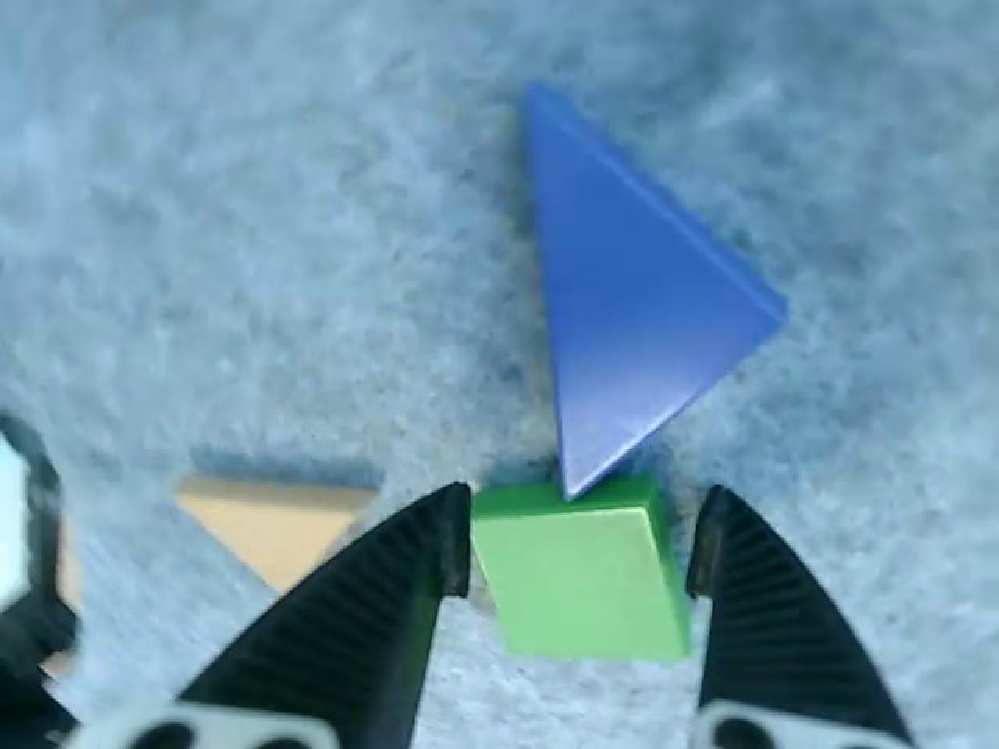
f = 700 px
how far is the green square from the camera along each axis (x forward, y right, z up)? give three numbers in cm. 12.4, 1.1, -3.5
